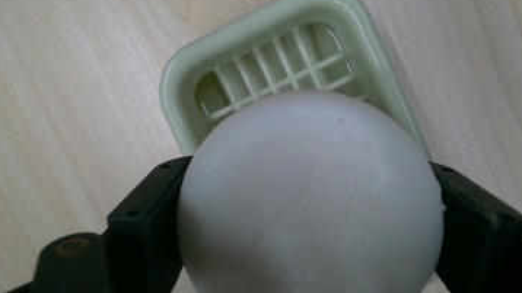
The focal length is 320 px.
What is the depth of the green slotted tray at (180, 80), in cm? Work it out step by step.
Physical span ~ 8.1 cm
Opposite edges: (167, 67), (394, 72)
Span in the image = sqrt((394 - 167)**2 + (72 - 67)**2) = 227 px
Distance = focal length * physical span / span in the image = 320 * 8.1 / 227 = 11.4 cm
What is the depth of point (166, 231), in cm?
7.4
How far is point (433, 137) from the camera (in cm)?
14.5
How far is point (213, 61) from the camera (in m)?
0.122
